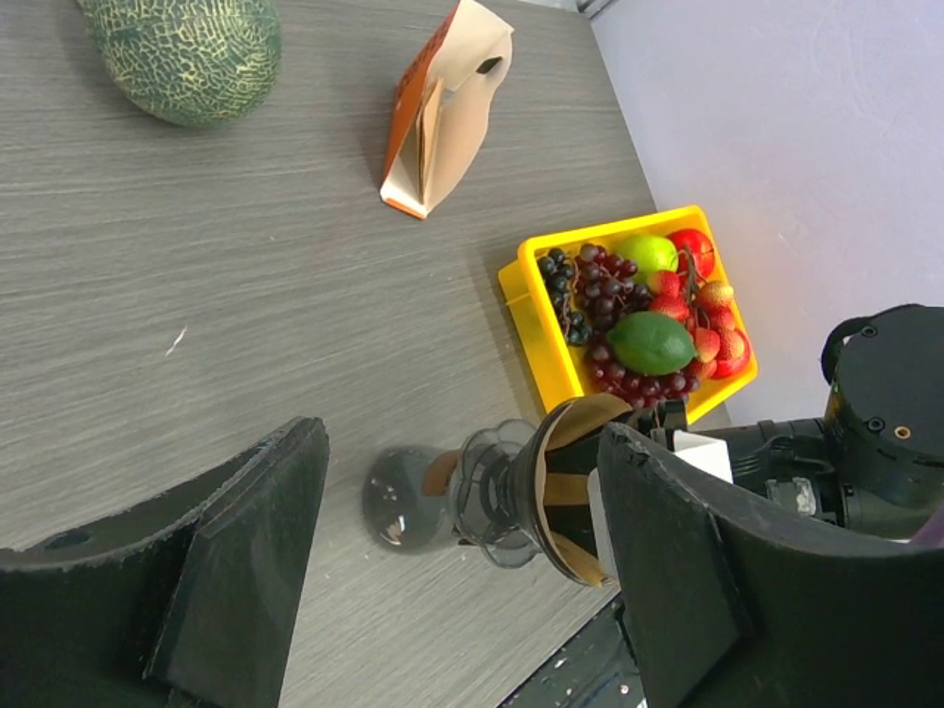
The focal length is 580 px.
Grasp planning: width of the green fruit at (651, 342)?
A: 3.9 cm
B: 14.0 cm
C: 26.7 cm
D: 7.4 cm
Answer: D
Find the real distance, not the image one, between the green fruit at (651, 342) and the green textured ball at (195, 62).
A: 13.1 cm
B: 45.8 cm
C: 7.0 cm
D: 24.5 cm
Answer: B
